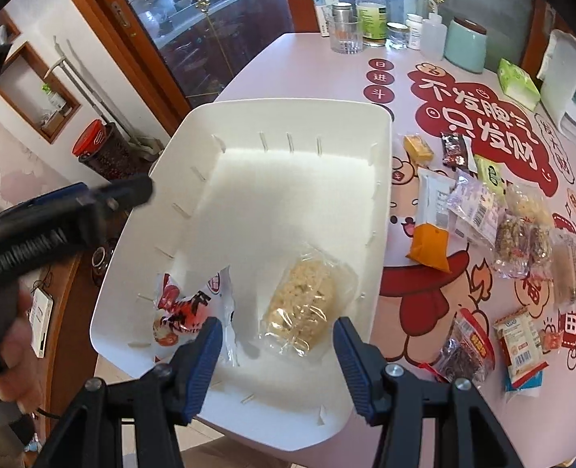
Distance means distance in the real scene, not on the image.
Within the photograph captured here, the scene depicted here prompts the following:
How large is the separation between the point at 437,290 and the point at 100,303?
0.34 metres

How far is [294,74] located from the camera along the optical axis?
42.8cm

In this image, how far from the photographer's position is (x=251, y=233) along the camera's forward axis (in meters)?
0.28

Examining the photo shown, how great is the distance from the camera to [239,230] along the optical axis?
0.942 ft

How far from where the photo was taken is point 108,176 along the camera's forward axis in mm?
1016

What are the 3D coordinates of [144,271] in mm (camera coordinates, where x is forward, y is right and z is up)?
(245, -162, -39)

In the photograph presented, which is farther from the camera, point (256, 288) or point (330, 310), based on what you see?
point (256, 288)

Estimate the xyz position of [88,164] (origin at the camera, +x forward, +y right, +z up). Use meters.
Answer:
(0.892, -0.966, 0.371)

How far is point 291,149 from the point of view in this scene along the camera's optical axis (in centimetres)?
31.7

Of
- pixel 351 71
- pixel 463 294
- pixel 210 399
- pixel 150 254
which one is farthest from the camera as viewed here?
pixel 351 71

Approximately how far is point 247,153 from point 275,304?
224 millimetres

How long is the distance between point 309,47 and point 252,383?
67.5cm

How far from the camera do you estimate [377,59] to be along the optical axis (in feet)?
1.39

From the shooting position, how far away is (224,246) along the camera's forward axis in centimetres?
28.2

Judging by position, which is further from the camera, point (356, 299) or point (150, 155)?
point (150, 155)

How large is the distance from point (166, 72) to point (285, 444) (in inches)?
47.94

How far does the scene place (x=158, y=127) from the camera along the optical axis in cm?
110.4
